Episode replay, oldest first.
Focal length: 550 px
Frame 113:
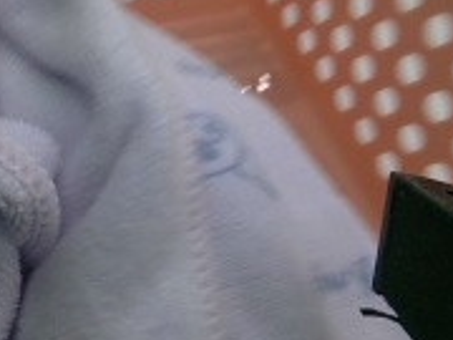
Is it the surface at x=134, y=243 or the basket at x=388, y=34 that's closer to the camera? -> the surface at x=134, y=243
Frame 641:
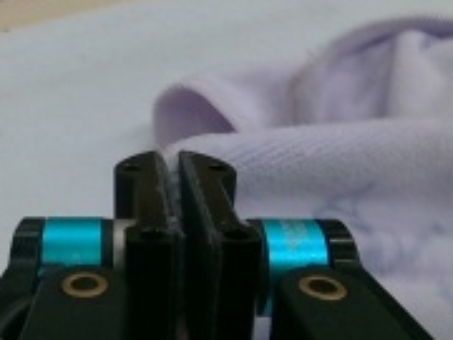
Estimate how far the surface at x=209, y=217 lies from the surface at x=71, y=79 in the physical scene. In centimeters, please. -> 22.9 cm
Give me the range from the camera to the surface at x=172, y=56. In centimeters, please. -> 31.8 cm
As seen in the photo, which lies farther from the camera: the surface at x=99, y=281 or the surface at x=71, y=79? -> the surface at x=71, y=79
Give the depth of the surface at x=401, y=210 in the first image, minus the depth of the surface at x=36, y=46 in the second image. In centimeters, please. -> -20.7 cm
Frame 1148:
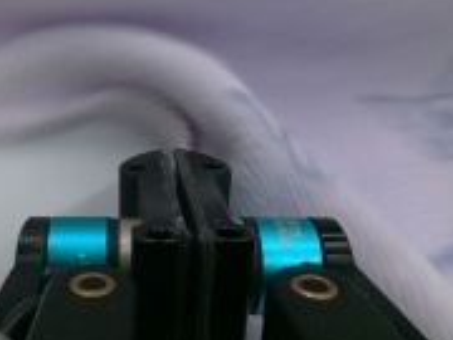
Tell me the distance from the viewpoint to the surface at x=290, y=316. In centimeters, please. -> 6.9 cm
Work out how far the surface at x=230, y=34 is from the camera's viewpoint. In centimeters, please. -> 13.6 cm
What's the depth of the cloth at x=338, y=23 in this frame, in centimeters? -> 13.9 cm
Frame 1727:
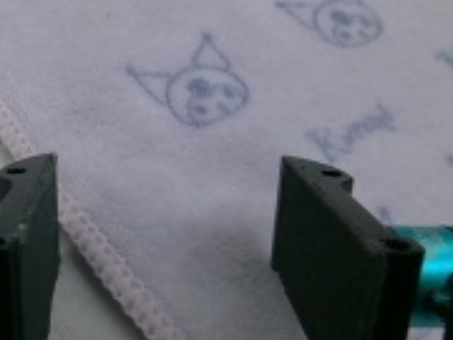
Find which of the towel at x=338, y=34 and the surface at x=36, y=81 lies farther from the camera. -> the towel at x=338, y=34
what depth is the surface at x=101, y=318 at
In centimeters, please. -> 9.5 cm
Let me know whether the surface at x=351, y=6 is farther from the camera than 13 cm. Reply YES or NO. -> YES
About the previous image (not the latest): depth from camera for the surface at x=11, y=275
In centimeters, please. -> 7.4 cm
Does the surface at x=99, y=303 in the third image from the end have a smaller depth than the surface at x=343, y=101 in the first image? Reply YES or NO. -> YES
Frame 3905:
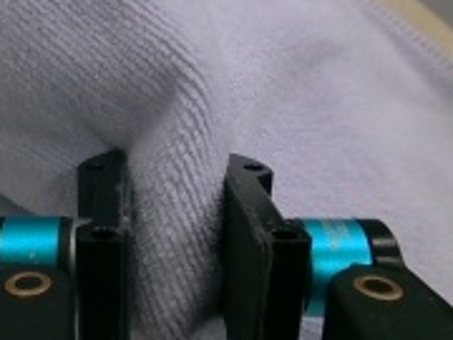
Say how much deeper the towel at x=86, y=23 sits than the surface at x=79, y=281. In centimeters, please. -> 2.7 cm
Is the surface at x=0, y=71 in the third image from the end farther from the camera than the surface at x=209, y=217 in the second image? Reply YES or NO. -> YES
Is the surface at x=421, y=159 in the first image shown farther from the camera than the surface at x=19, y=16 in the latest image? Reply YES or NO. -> YES
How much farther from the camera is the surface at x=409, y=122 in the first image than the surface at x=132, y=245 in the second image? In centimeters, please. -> 11.8 cm
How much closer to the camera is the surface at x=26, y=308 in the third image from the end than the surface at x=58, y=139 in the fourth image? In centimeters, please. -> 3.2 cm
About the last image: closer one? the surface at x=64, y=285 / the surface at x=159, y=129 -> the surface at x=64, y=285
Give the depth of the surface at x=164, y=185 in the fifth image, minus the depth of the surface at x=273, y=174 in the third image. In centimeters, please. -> -2.2 cm
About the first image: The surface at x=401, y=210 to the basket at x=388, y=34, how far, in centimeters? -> 10.8 cm
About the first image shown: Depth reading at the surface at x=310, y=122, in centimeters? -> 23.4 cm
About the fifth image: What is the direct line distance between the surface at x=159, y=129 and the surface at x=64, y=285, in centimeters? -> 3.4 cm
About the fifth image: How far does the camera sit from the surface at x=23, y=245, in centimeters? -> 7.2 cm
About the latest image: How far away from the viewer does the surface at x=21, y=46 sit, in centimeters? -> 9.5 cm
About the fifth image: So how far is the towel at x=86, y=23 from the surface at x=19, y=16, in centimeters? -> 1.2 cm
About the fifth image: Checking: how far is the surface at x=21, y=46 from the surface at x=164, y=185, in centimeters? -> 3.9 cm
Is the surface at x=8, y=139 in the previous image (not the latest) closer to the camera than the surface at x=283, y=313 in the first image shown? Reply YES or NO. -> YES
